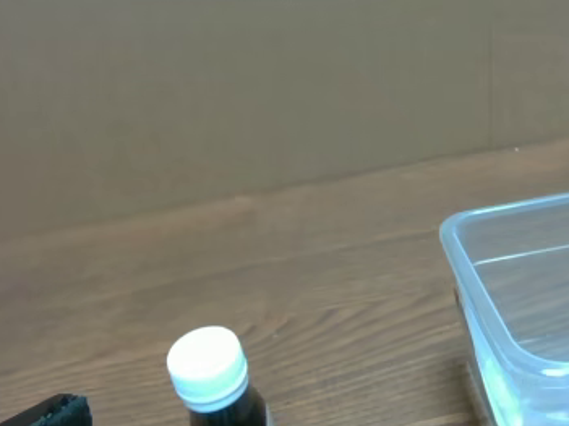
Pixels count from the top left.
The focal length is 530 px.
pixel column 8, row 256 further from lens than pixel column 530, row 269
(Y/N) Y
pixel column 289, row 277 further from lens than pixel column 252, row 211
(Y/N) N
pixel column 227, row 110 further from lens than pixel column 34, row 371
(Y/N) Y
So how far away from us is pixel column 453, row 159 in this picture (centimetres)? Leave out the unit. 60.3
